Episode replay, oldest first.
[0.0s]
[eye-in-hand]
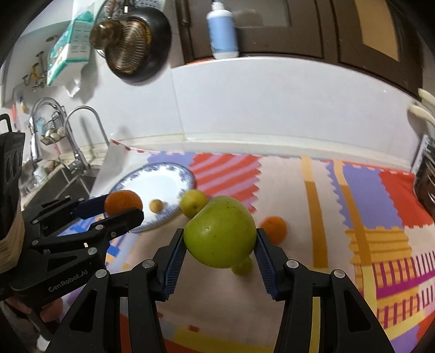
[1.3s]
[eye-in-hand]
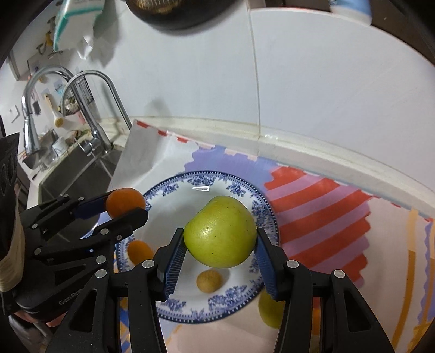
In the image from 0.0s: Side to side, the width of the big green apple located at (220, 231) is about 48 mm.
